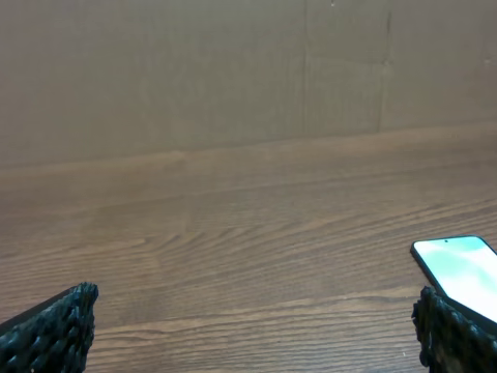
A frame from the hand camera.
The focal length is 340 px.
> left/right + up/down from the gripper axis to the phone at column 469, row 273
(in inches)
right by 7.6 inches and down by 5.3 inches
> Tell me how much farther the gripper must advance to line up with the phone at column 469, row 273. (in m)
approx. 0.173 metres
